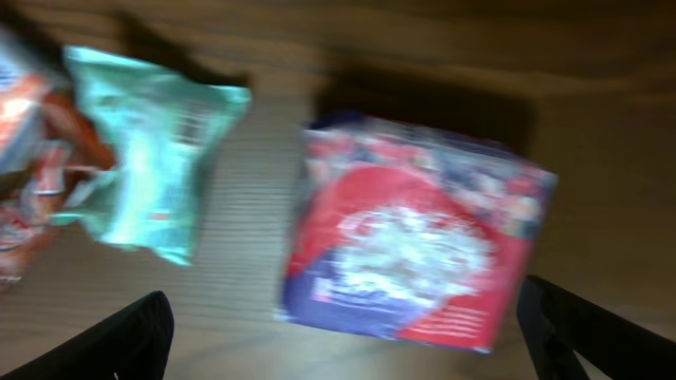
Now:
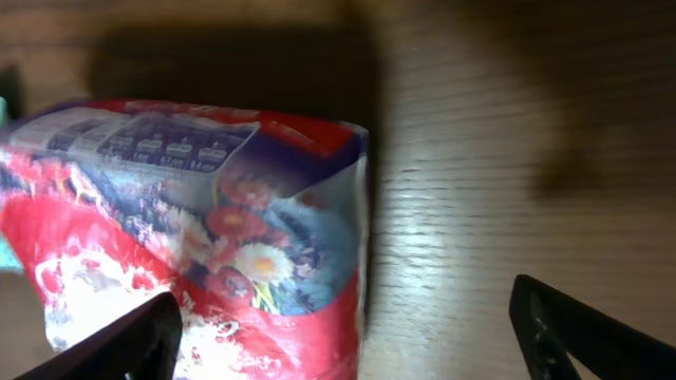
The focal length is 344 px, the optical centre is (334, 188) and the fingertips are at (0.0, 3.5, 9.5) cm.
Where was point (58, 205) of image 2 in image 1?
[401, 173]
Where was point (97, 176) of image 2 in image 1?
[443, 158]
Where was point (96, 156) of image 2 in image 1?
[443, 147]
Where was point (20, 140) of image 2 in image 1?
[381, 132]
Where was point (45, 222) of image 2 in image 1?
[377, 186]
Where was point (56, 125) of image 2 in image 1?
[389, 126]
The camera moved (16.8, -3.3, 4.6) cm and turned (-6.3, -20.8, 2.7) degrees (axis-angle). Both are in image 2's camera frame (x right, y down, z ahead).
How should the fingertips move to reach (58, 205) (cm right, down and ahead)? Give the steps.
In image 1: (401, 173)
Lens distortion: small
With the camera's turn undone = (401, 173) rotated by (6.3, 20.8, -2.7) degrees = (547, 122)
Parallax in x = 547 - 58 = 489 px
Pixels from centre = 547 - 334 = 213 px
Depth = (focal length · move right - pixels from centre · move ahead) / parallax = (344 · 16.8 - 213 · 4.6) / 489 = (5779.2 - 979.8) / 489 = 4799.4 / 489 = 9.8 cm
Right of the camera = (x - centre x) · depth / focal length = (58 - 334) · 9.8 / 344 = -7.9 cm
Down from the camera = (y - centre y) · depth / focal length = (205 - 188) · 9.8 / 344 = 0.5 cm
Offset = (right, down, depth) - fingertips = (-7.9, 0.5, 9.8) - (0.0, 3.5, 9.5) = (-7.9, -3.0, 0.3) cm
Would the fingertips close on that exact spot? no
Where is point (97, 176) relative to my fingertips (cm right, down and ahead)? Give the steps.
In image 1: (443, 158)
Lens distortion: small
With the camera's turn undone = (443, 158) rotated by (6.3, 20.8, -2.7) degrees = (608, 98)
Parallax in x = 608 - 97 = 511 px
Pixels from centre = 608 - 334 = 274 px
Depth = (focal length · move right - pixels from centre · move ahead) / parallax = (344 · 16.8 - 274 · 4.6) / 511 = (5779.2 - 1260.4) / 511 = 4518.8 / 511 = 8.8 cm
Right of the camera = (x - centre x) · depth / focal length = (97 - 334) · 8.8 / 344 = -6.1 cm
Down from the camera = (y - centre y) · depth / focal length = (176 - 188) · 8.8 / 344 = -0.3 cm
Offset = (right, down, depth) - fingertips = (-6.1, -0.3, 8.8) - (0.0, 3.5, 9.5) = (-6.1, -3.8, -0.7) cm
Would the fingertips close on that exact spot? no
